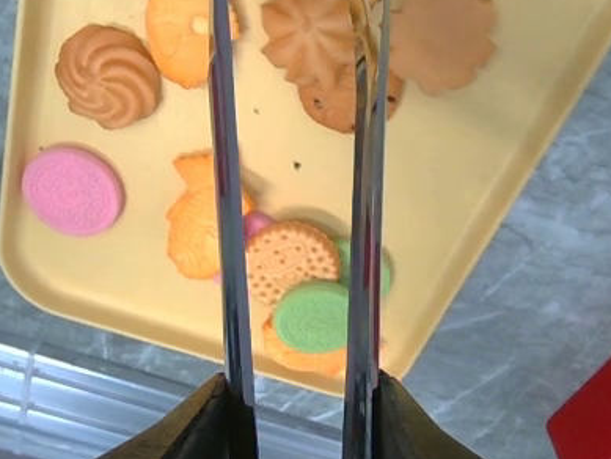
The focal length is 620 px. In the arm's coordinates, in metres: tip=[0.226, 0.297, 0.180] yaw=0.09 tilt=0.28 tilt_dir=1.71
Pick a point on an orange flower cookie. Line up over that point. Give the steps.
Orange flower cookie: at (307, 25)
Going straight down, the gripper lands at: (323, 154)
Error right in the image ~ -0.006 m
Error up in the image ~ 0.057 m
Image right, in the arm's axes = (cos(yaw), sin(yaw)) = (cos(0.09), sin(0.09)) = (0.996, 0.090)
Image up, in the arm's axes = (-sin(yaw), cos(yaw)) = (-0.090, 0.996)
Move = error right * image right + error up * image up = -0.006 * (0.996, 0.090) + 0.057 * (-0.090, 0.996) = (-0.011, 0.056) m
Target = tip + move = (0.226, 0.297) + (-0.011, 0.056) = (0.215, 0.353) m
Length of the move = sqrt((-0.011)**2 + 0.056**2) = 0.057 m
Lined up already (within 0.02 m)? 0.057 >= 0.02, so no
